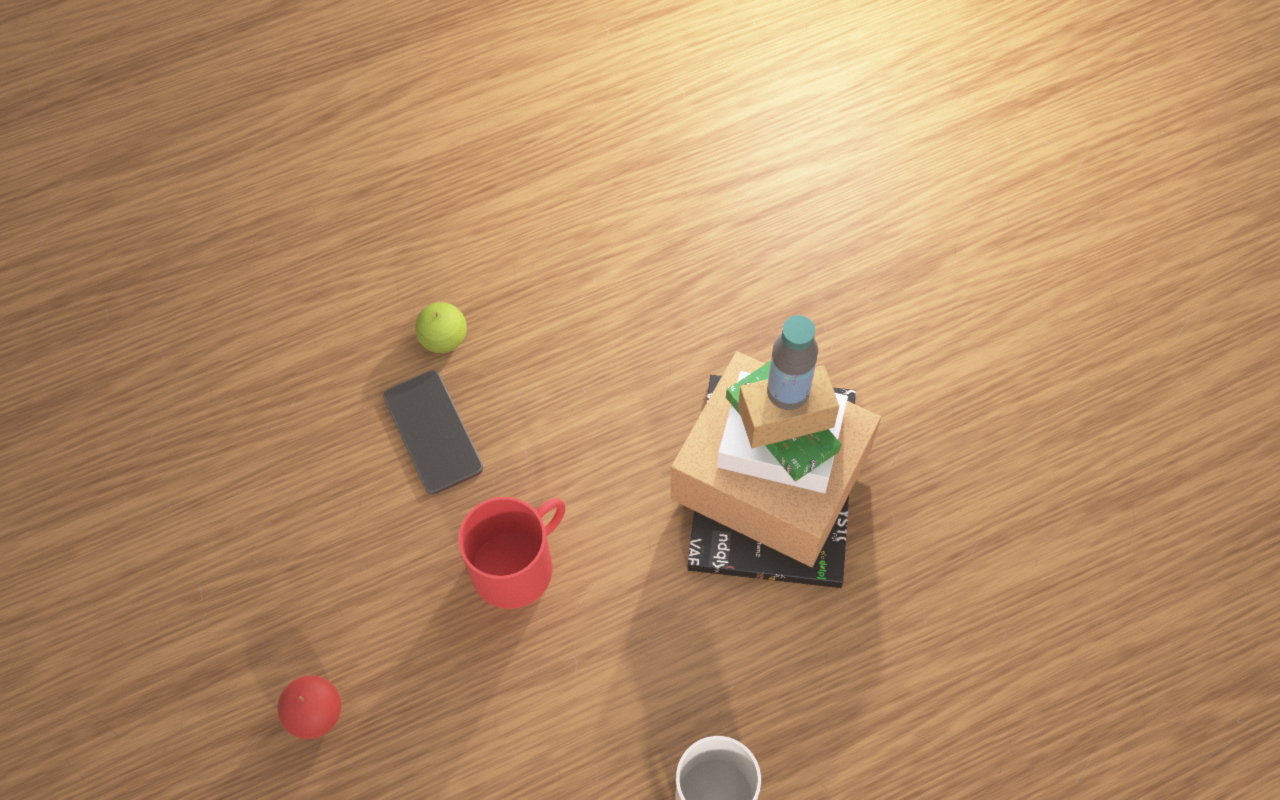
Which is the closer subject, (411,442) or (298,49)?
(411,442)

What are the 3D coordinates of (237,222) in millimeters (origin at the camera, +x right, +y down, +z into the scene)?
(-506, -223, 1756)

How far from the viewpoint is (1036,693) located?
147.5 centimetres

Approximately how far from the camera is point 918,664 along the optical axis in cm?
149.0

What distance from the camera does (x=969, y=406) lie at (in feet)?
5.33

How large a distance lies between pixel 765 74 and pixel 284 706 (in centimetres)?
100.4

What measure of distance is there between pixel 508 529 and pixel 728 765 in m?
0.35

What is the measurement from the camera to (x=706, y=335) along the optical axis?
5.488 feet

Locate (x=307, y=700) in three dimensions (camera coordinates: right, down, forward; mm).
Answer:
(-339, 306, 1424)

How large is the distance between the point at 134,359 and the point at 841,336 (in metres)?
0.85

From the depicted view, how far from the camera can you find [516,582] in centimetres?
145.4

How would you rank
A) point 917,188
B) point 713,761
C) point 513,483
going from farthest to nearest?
1. point 917,188
2. point 513,483
3. point 713,761

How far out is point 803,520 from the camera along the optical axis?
1447 millimetres

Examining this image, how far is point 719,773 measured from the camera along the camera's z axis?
1439mm

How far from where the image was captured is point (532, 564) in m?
1.44

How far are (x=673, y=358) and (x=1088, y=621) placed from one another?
0.55 m

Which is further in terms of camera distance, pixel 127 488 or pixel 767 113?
pixel 767 113
